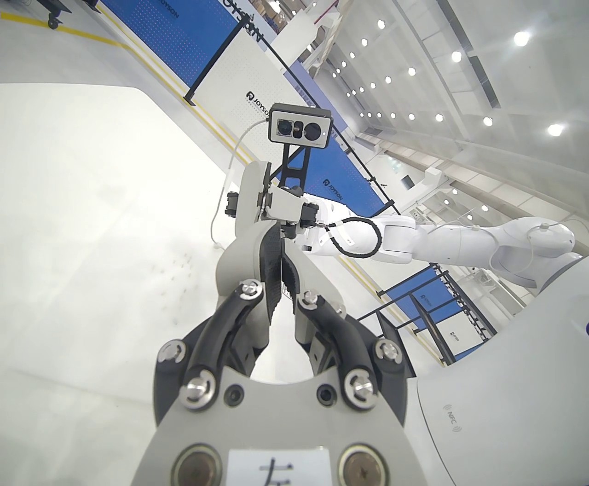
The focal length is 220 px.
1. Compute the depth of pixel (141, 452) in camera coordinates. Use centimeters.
About 18.5 cm.
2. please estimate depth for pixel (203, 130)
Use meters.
The depth is 2.432 m.
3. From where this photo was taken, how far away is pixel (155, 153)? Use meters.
0.454 m.
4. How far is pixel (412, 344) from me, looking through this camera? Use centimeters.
Depth: 436.5 cm.
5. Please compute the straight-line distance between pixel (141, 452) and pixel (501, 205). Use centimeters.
Best guess: 1036.1 cm.
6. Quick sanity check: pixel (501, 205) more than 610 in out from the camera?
No
